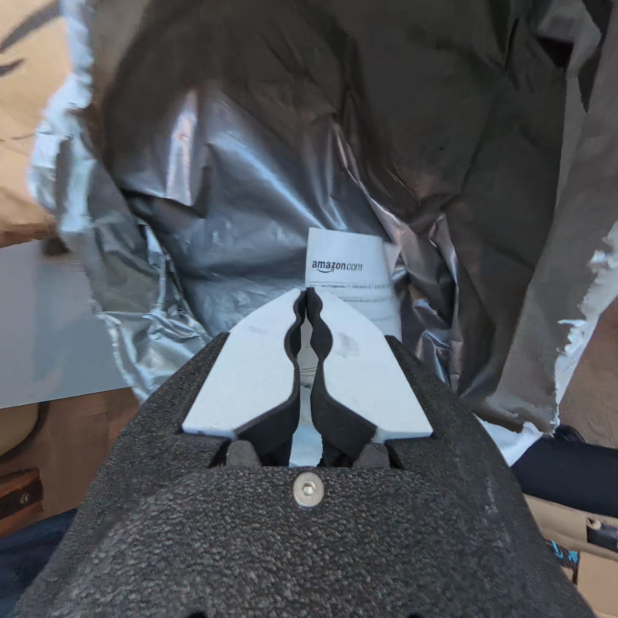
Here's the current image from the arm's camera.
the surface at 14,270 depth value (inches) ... 13.9
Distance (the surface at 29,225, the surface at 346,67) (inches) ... 14.3
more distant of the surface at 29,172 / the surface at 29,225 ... surface at 29,225
